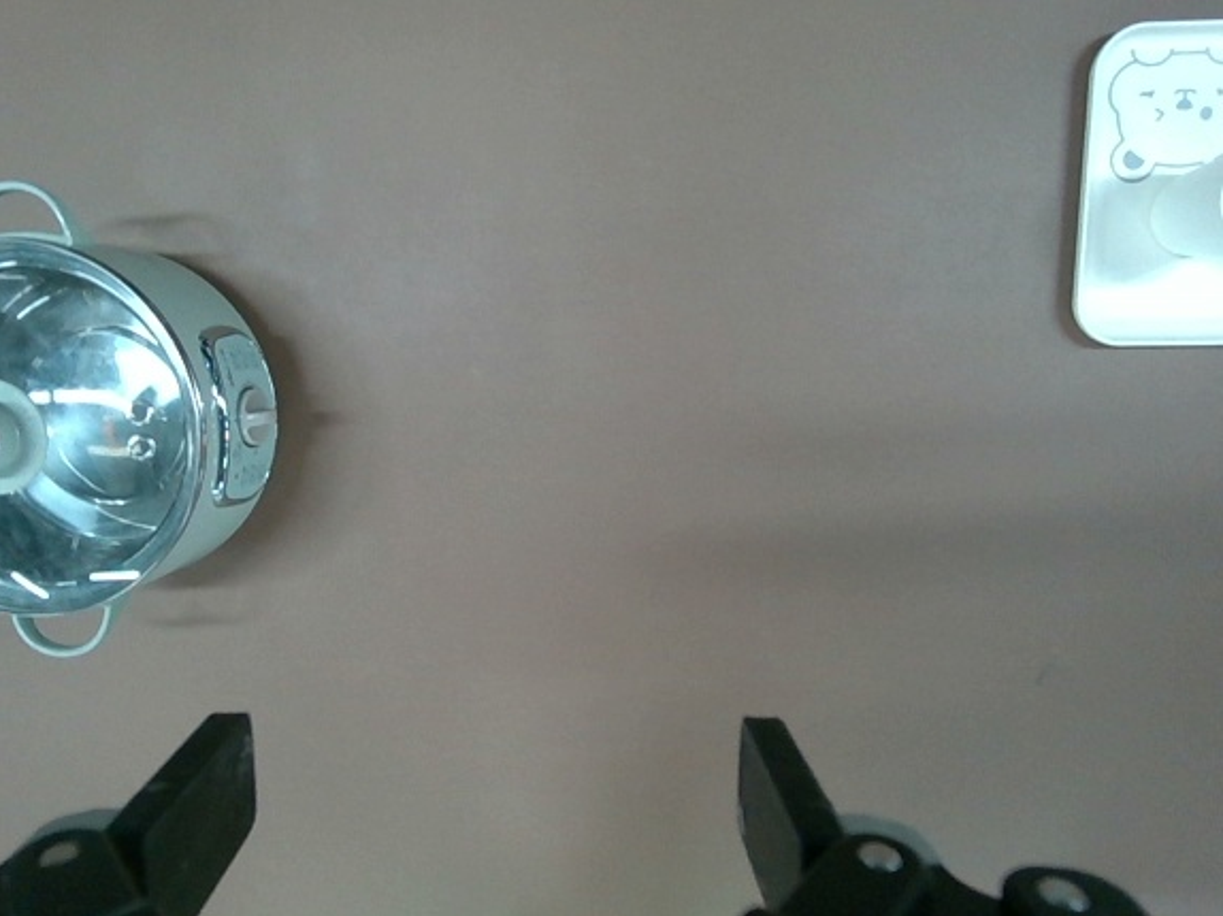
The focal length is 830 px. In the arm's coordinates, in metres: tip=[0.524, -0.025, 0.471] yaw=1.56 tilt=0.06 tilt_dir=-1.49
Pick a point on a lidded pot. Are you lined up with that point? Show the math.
Lidded pot: at (41, 427)
Spot straight below the gripper: (572, 473)
Offset right in the picture ≈ -0.313 m
Offset up in the picture ≈ 0.051 m
Picture right, in the arm's axes = (cos(yaw), sin(yaw)) = (cos(1.56), sin(1.56)) = (0.011, 1.000)
Picture up, in the arm's axes = (-sin(yaw), cos(yaw)) = (-1.000, 0.011)
Move = offset right × picture right + offset up × picture up = -0.313 × (0.011, 1.000) + 0.051 × (-1.000, 0.011) = (-0.054, -0.312) m
New position = tip + move = (0.524, -0.025) + (-0.054, -0.312) = (0.470, -0.337) m
Length of the move = √((-0.054)² + (-0.312)²) = 0.317 m
Lined up (within 0.02 m)? 0.317 ≥ 0.02, so no
